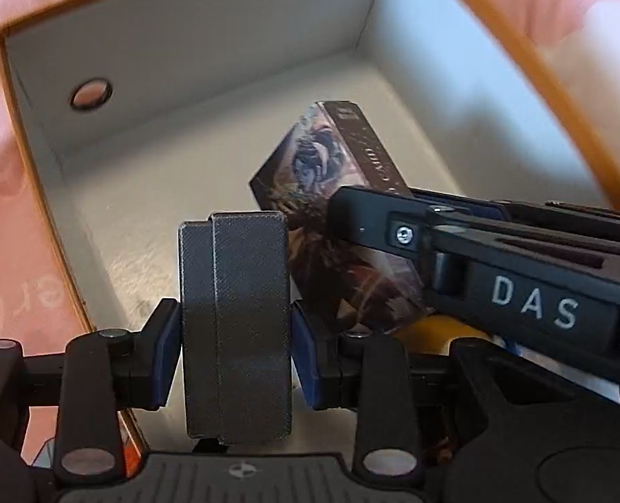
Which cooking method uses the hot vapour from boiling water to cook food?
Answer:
Steaming
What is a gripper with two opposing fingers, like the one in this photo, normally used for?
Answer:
It is used for grasping and holding objects so they can be moved.
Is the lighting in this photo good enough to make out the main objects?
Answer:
Yes, the light is adequate and the main objects are easy to make out, though there are some shadows.
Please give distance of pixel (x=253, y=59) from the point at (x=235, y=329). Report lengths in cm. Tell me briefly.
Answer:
Somewhere around 20.1 centimeters.
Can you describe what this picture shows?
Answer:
Black gripper fingers hold a dark grey block over an open box with a pale interior, where a small illustrated box lies beside another black arm marked DAS.
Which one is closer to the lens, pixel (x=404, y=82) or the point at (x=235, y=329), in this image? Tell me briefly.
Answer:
The point at (x=235, y=329) is closest.
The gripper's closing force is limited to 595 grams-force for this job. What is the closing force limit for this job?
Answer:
595 grams-force
